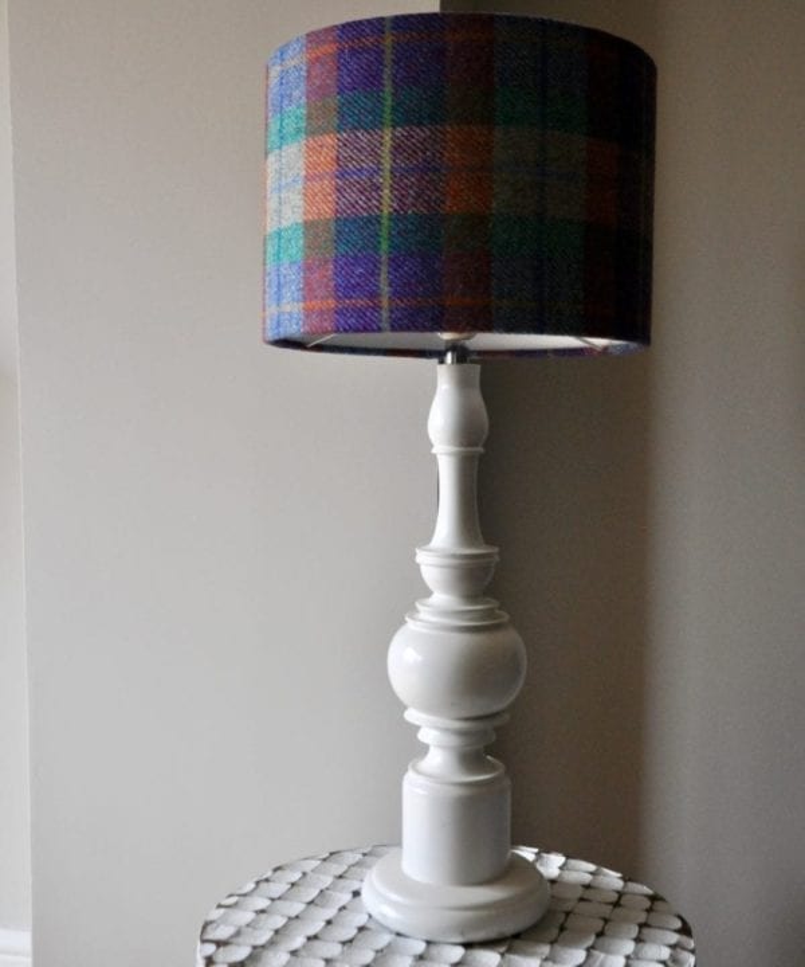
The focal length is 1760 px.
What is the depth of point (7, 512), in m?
2.005
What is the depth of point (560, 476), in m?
1.772
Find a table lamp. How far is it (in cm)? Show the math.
Location: (459, 275)
Edge pixels: (452, 934), (459, 14)
Apparent size = sqrt((459 - 452)^2 + (934 - 14)^2) = 920 px
Physical size ≈ 68.4 cm
Distance = focal length * physical size / apparent size = 1760 * 68.4 / 920 = 130.9 cm
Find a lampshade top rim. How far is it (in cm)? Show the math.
Location: (470, 16)
Edge pixels: (277, 46), (650, 54)
Apparent size = sqrt((650 - 277)^2 + (54 - 46)^2) = 373 px
Physical size ≈ 28.0 cm
Distance = focal length * physical size / apparent size = 1760 * 28.0 / 373 = 132.1 cm
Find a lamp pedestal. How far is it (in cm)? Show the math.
Location: (456, 713)
Edge pixels: (456, 363), (456, 939)
Apparent size = 939 - 363 = 576 px
Physical size ≈ 47.4 cm
Distance = focal length * physical size / apparent size = 1760 * 47.4 / 576 = 144.8 cm
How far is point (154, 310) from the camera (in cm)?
172.8
